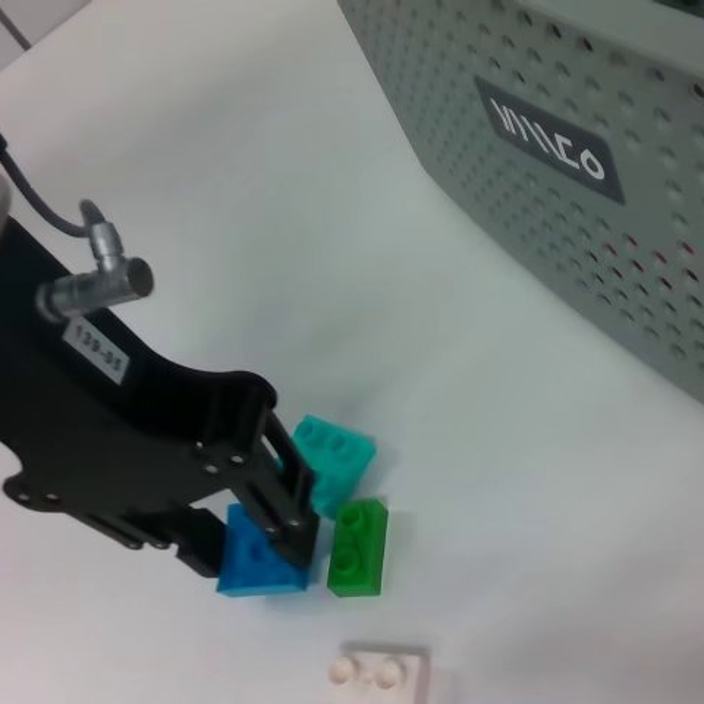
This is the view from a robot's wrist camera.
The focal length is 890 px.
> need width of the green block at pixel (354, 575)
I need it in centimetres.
Roughly 1.7 centimetres.
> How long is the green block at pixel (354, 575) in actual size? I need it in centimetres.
3.2 centimetres or so.
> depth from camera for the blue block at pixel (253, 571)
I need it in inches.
Approximately 11.9 inches.
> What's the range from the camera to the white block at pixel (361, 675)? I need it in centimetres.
27.2 centimetres from the camera.
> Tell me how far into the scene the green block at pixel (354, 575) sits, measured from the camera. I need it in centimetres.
29.2 centimetres, roughly.
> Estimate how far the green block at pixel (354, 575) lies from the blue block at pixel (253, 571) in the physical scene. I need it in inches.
The distance is about 1.4 inches.
